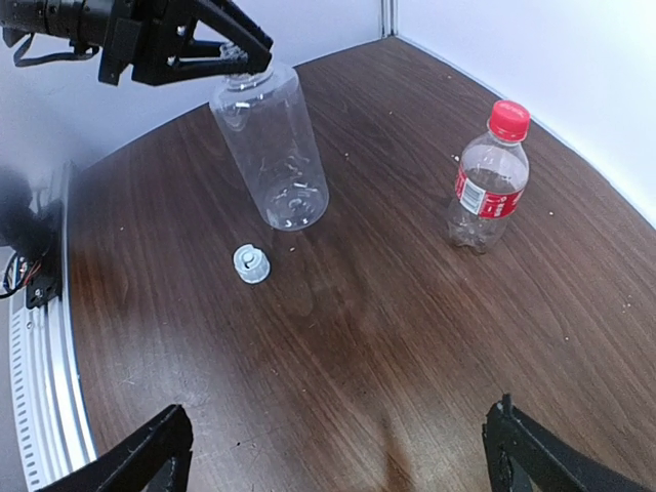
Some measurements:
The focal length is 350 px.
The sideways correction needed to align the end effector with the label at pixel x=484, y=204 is 124 mm right.
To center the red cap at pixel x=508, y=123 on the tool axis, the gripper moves 124 mm right and 79 mm up.
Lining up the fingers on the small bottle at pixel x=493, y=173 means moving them 124 mm right and 37 mm up.
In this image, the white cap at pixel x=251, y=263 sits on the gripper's left.
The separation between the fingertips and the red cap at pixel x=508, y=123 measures 226 mm.
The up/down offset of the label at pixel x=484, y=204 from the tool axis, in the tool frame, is 8 mm up.
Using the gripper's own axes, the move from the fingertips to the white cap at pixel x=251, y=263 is 82 mm left, 65 mm down and 235 mm forward.
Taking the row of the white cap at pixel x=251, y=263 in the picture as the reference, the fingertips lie below it.
